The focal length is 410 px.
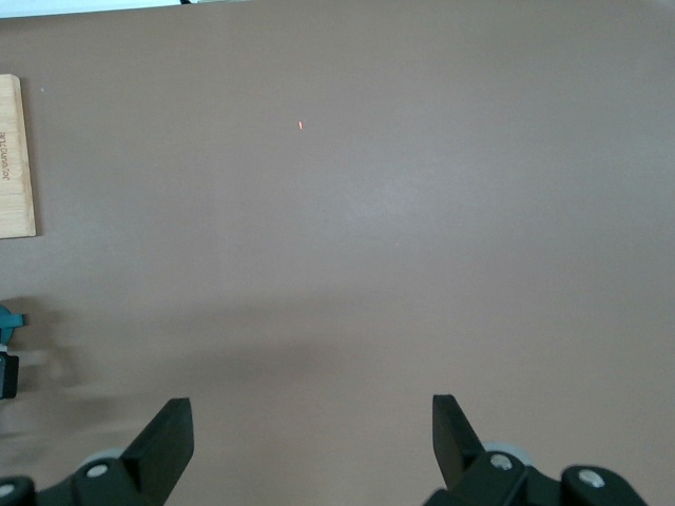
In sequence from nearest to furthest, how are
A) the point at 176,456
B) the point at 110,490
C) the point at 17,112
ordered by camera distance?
the point at 110,490, the point at 176,456, the point at 17,112

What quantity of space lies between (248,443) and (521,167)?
23.84 inches

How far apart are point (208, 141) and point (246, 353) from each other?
0.332m

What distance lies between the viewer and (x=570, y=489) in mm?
94

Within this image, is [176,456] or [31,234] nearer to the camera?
[176,456]

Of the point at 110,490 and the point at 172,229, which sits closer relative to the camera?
the point at 110,490

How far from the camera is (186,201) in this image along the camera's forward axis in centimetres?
62.6

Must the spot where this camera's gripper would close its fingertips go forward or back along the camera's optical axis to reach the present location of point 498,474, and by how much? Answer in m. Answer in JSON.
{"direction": "back", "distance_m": 0.065}

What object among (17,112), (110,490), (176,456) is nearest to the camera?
(110,490)

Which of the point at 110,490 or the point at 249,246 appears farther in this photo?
the point at 249,246

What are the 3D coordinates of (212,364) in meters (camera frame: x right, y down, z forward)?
(-0.199, 0.171, 0.636)

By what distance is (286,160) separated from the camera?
0.624 metres

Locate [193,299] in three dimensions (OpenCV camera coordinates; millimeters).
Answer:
(-228, 70, 632)

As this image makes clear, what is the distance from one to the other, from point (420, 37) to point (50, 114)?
22.78 inches

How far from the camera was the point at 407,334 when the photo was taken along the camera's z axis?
0.634 metres

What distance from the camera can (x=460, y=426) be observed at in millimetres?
123

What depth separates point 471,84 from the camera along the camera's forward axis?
619 millimetres

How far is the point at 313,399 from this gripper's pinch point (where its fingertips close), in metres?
0.504

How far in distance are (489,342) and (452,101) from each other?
37.5cm

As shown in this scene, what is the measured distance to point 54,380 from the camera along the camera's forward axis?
636 millimetres

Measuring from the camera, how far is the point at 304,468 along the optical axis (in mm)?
642

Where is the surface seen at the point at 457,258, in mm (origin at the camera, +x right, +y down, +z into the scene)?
(180, 6, 630)

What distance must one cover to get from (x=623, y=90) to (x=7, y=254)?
0.983 metres

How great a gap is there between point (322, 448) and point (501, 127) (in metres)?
0.572

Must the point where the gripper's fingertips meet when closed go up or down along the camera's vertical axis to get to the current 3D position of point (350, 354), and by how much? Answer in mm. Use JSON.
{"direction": "down", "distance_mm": 96}

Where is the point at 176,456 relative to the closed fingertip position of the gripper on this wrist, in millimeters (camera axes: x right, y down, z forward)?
(-44, 8, -29)

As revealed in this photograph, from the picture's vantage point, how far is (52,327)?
633 millimetres
